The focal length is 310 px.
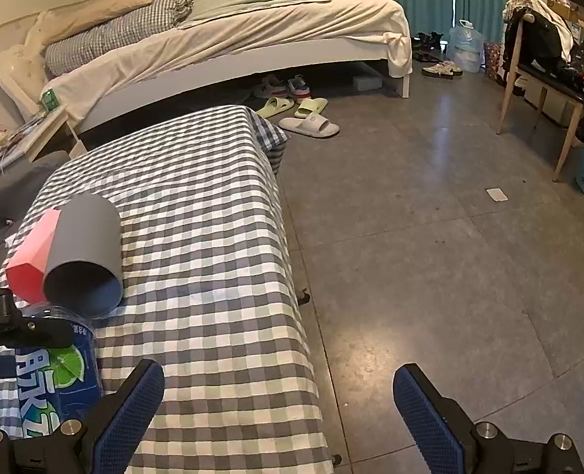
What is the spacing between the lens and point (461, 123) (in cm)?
139.6

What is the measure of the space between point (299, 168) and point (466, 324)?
0.82 meters

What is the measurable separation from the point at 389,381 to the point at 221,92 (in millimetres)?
1789

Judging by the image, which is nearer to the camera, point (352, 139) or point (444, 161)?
point (444, 161)

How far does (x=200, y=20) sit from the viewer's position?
1.28 meters

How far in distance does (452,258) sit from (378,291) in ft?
0.88

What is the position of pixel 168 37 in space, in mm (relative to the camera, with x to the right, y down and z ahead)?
(-572, -995, 1182)

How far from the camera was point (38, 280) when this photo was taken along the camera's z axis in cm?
21.7

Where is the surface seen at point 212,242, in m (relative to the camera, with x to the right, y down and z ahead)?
(-0.070, 0.004, 0.265)

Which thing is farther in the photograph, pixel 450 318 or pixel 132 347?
pixel 450 318

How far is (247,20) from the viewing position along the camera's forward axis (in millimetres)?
1211

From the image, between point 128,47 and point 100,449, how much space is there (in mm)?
1737

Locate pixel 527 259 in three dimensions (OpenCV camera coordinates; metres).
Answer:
(0.778, 0.043, 0.797)

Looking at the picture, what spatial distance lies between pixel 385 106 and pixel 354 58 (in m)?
0.31

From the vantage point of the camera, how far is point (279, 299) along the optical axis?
21.9cm

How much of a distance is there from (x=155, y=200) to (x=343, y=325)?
1.883ft

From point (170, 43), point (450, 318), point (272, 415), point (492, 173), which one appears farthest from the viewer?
point (170, 43)

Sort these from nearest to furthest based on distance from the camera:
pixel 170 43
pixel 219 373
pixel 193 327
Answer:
pixel 219 373 < pixel 193 327 < pixel 170 43

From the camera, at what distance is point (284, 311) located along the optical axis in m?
0.21

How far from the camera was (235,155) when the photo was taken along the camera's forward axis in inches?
14.10

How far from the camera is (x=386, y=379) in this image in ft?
2.09

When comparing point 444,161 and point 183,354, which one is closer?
point 183,354

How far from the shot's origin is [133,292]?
237 millimetres
